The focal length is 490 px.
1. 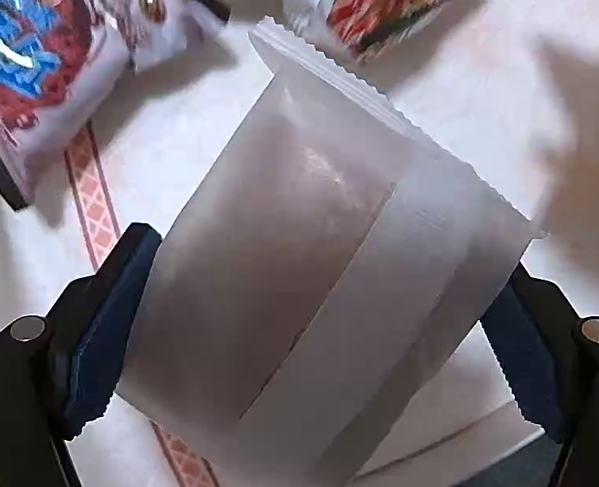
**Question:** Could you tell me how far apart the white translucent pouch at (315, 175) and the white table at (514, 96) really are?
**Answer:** 7.1 inches

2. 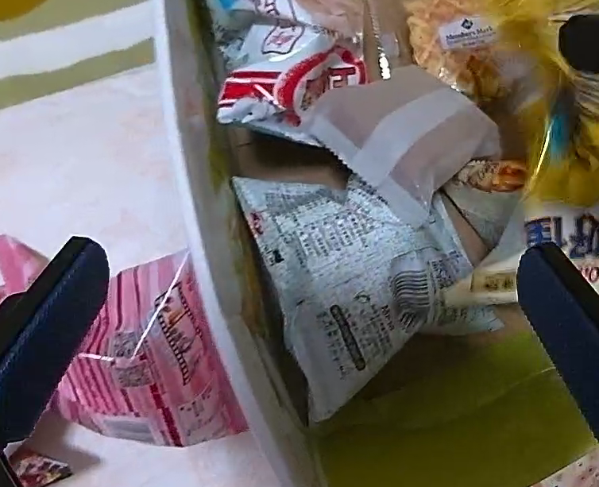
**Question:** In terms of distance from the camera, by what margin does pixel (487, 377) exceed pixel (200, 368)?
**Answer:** 1.3 inches

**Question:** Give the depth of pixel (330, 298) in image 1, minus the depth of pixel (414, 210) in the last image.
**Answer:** -4.3 inches

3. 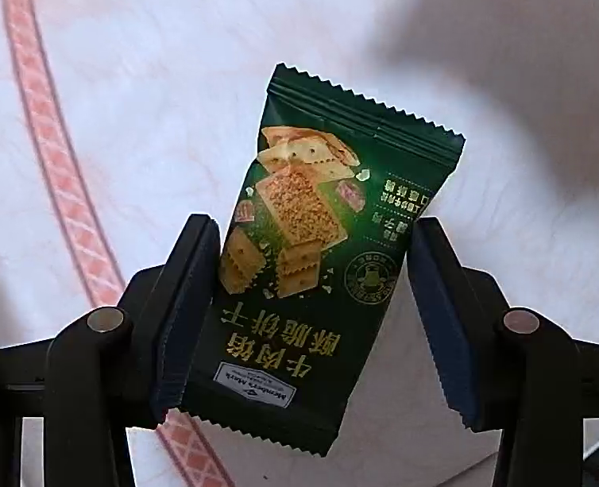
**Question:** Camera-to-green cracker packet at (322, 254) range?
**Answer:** 4.7 inches

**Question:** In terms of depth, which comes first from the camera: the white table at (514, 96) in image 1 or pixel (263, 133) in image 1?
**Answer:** pixel (263, 133) in image 1

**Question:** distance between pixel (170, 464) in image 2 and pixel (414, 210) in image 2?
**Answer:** 7.4 inches

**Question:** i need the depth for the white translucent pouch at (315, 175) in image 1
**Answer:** 3.8 inches

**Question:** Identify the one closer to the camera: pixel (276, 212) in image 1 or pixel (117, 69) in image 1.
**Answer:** pixel (276, 212) in image 1

